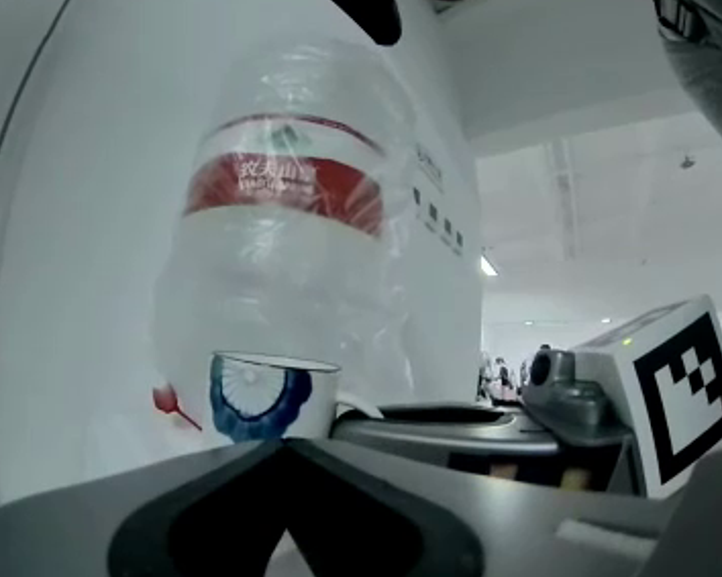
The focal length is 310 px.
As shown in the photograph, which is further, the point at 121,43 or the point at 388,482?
the point at 121,43

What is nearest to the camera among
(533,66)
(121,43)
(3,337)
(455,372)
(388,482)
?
(388,482)

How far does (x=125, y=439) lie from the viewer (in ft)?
0.837

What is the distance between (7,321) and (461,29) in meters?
2.539

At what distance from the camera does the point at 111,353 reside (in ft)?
0.858

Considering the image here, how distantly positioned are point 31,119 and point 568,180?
4384 millimetres

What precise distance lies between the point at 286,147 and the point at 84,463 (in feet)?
1.277

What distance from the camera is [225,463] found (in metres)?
0.078

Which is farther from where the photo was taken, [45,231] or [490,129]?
[490,129]

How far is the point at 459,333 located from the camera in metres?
1.244

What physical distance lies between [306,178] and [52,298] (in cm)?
28.7

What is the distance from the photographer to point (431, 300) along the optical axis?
1020mm

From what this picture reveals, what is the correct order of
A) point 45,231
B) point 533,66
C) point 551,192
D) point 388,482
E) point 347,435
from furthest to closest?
point 551,192 → point 533,66 → point 45,231 → point 347,435 → point 388,482

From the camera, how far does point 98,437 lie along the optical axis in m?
0.236

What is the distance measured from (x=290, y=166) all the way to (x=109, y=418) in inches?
12.95

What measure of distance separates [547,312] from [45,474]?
20.925 ft

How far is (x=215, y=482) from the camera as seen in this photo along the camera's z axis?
6.6 cm

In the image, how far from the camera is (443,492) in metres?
0.070

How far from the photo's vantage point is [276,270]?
217mm

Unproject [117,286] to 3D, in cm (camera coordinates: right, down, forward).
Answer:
(-26.8, -0.4, 27.3)

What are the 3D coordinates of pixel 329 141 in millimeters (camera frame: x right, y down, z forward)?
(-24, -128, 253)

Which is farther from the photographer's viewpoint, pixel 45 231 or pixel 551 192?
pixel 551 192

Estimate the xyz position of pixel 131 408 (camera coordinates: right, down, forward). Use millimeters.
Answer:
(-255, 140, 273)
